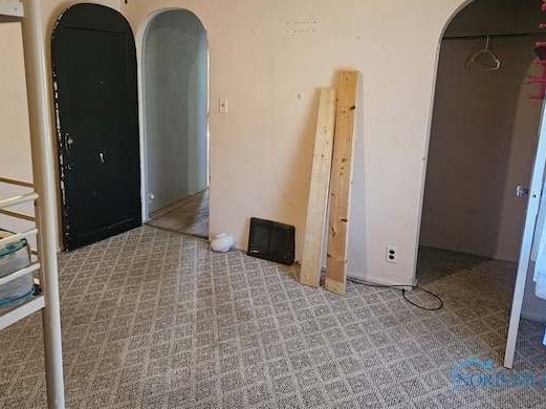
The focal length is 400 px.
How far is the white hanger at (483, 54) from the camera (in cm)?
321.5
